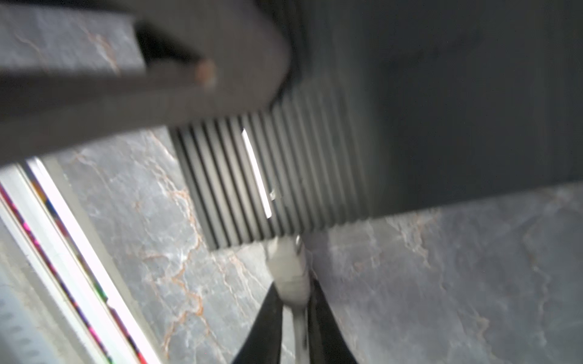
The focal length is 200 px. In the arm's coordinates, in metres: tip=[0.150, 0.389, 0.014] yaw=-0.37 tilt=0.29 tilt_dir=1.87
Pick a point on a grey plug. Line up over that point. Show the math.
Grey plug: at (288, 274)
Going straight down, the gripper lands at: (292, 291)
Offset right in the picture: about 0.001 m
Offset up in the picture: about 0.020 m
Picture right, in the arm's axes = (cos(yaw), sin(yaw)) = (cos(-0.37), sin(-0.37)) = (0.932, -0.362)
Picture up, in the arm's axes = (-sin(yaw), cos(yaw)) = (0.362, 0.932)
Move = offset right * picture right + offset up * picture up = 0.001 * (0.932, -0.362) + 0.020 * (0.362, 0.932) = (0.008, 0.018) m
Goal = tip + move = (0.150, 0.389) + (0.008, 0.018) = (0.158, 0.407) m
Distance to move = sqrt(0.008^2 + 0.018^2) = 0.01970 m
Lined up before the move (within 0.02 m)? 0.01970 < 0.02, so yes
